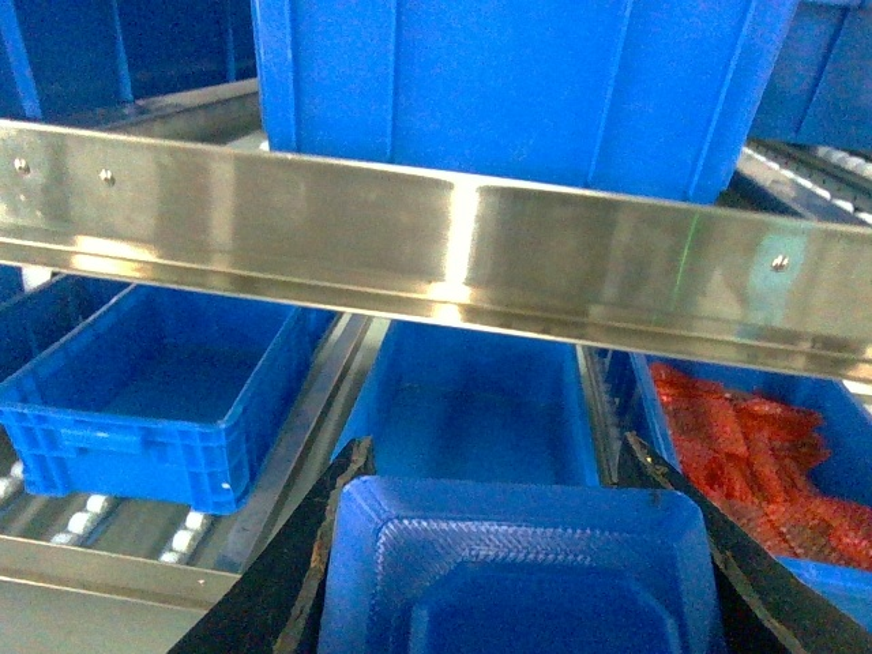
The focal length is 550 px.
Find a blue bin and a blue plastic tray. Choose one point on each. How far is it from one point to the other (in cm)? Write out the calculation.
Blue bin: at (842, 476), depth ≈ 85.1 cm
Blue plastic tray: at (446, 566), depth ≈ 6.1 cm
Offset across the image ≈ 64.6 cm
Depth offset = 85.1 − 6.1 = 79.0 cm
Straight-line distance = √(offset across the image² + depth offset²) = √(64.6² + 79.0²) = 102.0 cm
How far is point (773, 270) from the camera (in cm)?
31.3
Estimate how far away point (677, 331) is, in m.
0.34
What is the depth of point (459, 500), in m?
0.06
